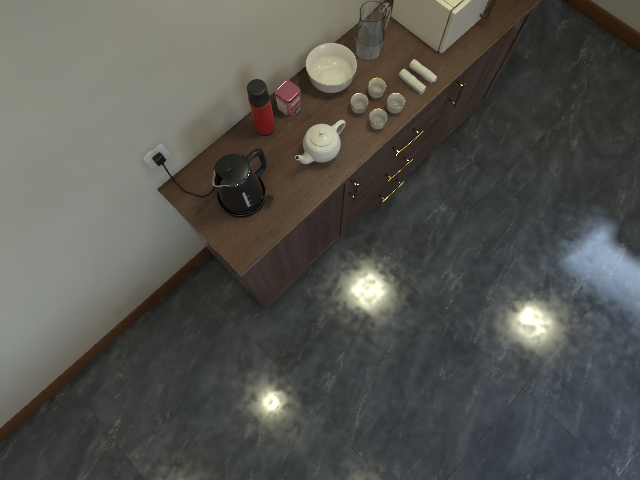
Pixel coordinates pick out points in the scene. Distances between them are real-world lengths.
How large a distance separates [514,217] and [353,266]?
950 millimetres

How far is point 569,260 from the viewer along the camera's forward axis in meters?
2.550

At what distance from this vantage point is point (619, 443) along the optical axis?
7.428 feet

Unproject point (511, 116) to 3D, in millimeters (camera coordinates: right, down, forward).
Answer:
(1155, -745, 2833)

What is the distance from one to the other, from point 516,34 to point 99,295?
225.9 cm

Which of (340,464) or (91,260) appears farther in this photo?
(340,464)

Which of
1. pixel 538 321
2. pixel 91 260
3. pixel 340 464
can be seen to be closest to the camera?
pixel 91 260

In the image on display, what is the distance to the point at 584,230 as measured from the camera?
2.603 meters

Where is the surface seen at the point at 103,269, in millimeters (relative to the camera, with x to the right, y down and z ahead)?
(-878, 120, 1905)

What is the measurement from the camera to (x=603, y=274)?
2.524m

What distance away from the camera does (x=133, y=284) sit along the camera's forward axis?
2.190m

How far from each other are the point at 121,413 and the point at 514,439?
1.930 metres

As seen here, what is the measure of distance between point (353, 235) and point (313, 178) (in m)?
0.875

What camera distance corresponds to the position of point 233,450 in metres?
2.272

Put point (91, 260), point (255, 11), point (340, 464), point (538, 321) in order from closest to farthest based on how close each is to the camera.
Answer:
1. point (255, 11)
2. point (91, 260)
3. point (340, 464)
4. point (538, 321)

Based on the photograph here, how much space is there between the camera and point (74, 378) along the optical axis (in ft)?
7.822

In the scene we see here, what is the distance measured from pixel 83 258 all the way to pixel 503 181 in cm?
219.4

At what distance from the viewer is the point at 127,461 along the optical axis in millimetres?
2262

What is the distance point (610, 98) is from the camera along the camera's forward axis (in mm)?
2865

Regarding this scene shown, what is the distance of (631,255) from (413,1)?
1820 millimetres

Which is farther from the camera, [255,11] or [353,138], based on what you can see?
[353,138]

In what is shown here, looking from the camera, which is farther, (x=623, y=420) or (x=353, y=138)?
(x=623, y=420)

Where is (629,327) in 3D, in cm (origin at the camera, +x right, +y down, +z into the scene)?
(160.4, 45.4, 243.5)
